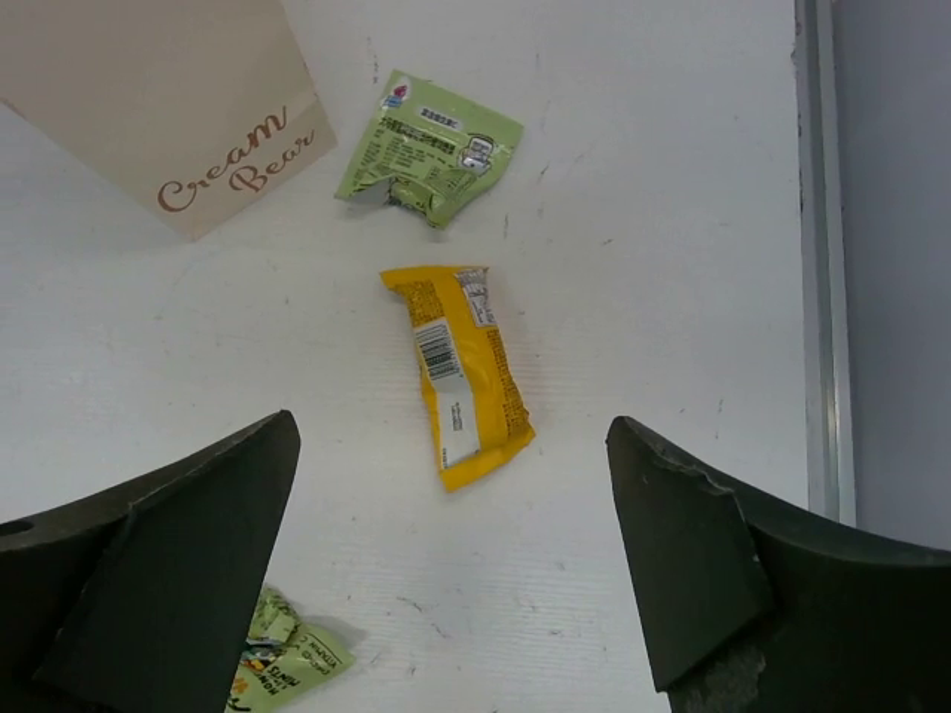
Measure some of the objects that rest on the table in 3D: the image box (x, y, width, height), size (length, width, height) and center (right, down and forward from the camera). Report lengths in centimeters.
- yellow snack packet: [380, 266, 155, 226], [12.6, 5.5, 3.1], [-0.8, 0.6, 33.4] cm
- green snack packet: [336, 71, 187, 156], [9.1, 8.9, 2.7], [-2.7, -12.3, 35.5] cm

